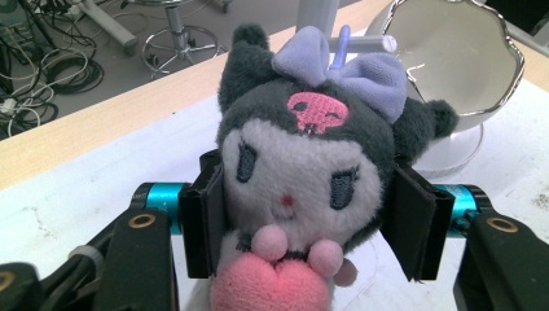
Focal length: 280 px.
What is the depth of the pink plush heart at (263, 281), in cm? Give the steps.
Real size: about 2.9 cm
Endpoints: (214, 281), (325, 281)
Size in the image = 325 - 214 = 111 px
Depth = focal length * real size / size in the image = 280 * 2.9 / 111 = 7.3 cm
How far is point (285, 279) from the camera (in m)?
0.07
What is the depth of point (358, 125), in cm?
7.7
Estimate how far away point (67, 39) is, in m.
1.32
